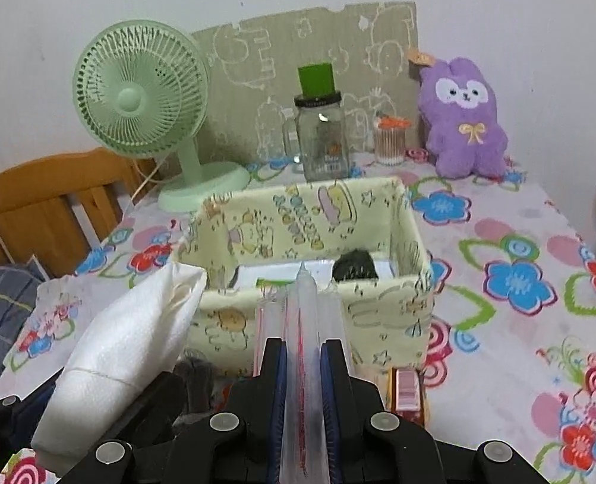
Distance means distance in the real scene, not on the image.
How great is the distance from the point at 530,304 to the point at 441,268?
10.3cm

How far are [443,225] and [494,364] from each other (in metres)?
0.21

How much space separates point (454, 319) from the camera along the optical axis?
0.987 ft

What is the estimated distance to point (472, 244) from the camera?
0.38 m

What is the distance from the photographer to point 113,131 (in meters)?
0.47

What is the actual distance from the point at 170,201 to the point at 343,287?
461 millimetres

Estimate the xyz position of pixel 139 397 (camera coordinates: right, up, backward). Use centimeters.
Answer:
(-5.4, -5.2, -10.7)

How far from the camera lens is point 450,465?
0.211 ft

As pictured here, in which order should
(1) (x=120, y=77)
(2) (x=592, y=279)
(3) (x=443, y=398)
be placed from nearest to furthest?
(3) (x=443, y=398) < (2) (x=592, y=279) < (1) (x=120, y=77)

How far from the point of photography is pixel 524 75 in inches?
21.29

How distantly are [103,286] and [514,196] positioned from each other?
1.924 ft

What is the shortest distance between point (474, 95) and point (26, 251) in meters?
1.21

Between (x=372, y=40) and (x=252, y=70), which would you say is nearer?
(x=372, y=40)

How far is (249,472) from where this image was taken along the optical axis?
0.07 meters

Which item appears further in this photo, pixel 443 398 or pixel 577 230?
pixel 577 230

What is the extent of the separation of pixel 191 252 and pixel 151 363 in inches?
7.81

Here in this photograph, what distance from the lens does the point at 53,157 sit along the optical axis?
28.52 inches

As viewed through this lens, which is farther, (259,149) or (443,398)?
(259,149)

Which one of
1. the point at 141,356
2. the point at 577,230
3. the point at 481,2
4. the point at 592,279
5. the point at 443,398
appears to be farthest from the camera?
the point at 577,230

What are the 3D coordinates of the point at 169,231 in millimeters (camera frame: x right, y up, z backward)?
(-195, 16, -532)

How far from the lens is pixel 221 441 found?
0.07m

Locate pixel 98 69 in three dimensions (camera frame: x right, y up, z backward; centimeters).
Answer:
(-27.8, 24.4, -41.6)

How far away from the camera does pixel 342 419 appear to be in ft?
0.26
